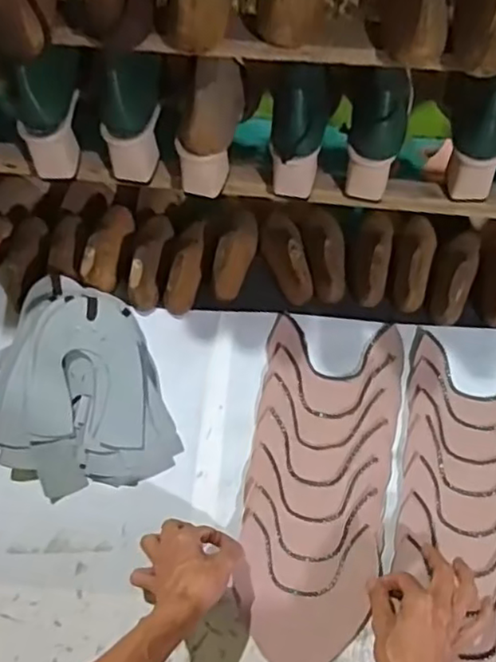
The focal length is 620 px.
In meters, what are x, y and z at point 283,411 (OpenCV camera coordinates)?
(0.044, 0.102, 0.748)

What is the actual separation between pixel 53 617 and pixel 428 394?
1.674 ft

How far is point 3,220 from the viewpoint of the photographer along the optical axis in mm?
919

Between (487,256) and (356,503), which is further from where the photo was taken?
(487,256)

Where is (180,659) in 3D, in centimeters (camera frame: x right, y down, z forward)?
(-7.4, 35.7, 62.1)

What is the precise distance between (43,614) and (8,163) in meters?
0.554

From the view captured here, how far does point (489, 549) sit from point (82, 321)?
529 mm

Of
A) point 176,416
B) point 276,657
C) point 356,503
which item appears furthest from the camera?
point 176,416

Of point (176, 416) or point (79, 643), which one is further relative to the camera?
point (176, 416)

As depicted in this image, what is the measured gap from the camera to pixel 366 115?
2.255 feet

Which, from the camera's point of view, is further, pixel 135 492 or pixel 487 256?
pixel 487 256

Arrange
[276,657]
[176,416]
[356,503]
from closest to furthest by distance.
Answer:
[276,657], [356,503], [176,416]

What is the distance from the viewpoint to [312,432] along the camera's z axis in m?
0.735

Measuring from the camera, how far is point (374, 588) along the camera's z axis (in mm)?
609

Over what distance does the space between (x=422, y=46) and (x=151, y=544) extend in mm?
527

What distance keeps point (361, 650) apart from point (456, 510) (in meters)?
0.192

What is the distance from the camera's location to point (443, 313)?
30.44 inches

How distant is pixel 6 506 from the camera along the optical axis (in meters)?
0.715

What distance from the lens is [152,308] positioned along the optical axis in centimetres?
83.0

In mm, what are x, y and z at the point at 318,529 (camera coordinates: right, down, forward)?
(81, 230, 677)

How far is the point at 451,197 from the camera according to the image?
0.742 meters

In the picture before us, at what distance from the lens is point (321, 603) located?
25.12 inches

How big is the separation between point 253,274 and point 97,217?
0.223m
